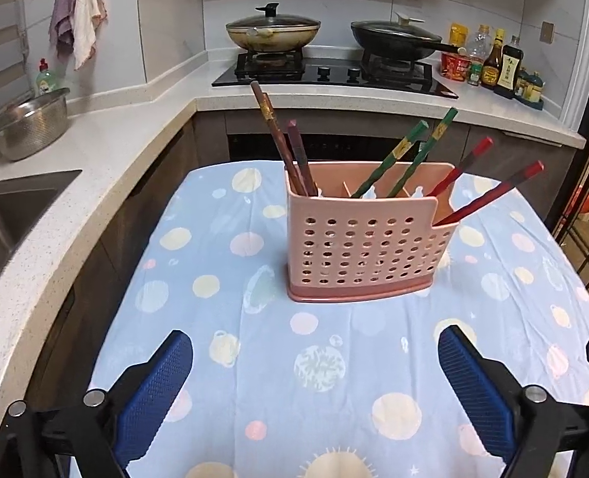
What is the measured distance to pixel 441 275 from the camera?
1.271ft

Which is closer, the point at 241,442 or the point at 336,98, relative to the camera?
the point at 241,442

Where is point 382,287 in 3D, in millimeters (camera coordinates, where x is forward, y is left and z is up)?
(357, -102, -57)

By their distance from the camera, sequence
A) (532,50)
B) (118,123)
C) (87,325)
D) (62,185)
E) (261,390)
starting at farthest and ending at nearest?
(532,50)
(118,123)
(62,185)
(87,325)
(261,390)

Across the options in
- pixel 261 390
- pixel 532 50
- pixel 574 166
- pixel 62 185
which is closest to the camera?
pixel 261 390

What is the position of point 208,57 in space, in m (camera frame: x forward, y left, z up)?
(1.190, 0.384, 0.791)

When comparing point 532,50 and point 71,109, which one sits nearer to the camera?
point 71,109

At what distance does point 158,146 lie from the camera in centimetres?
59.6

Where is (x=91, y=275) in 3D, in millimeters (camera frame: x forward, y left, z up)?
(402, 305, -55)

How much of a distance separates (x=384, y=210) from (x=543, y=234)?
42.3 cm

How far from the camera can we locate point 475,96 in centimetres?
90.0

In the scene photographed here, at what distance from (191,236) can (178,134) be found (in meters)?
0.386

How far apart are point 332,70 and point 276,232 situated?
0.773 meters

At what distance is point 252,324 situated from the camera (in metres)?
0.335

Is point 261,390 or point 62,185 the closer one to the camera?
point 261,390

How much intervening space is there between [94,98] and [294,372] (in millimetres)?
932

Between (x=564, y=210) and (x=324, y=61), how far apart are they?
3.820ft

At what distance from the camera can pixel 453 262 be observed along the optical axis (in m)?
0.404

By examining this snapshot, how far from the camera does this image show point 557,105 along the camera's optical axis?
2.773 ft

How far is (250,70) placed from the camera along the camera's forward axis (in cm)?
92.6

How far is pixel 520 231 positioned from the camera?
457 millimetres

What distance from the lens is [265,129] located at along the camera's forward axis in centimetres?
84.9

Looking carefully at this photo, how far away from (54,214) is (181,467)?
401 mm
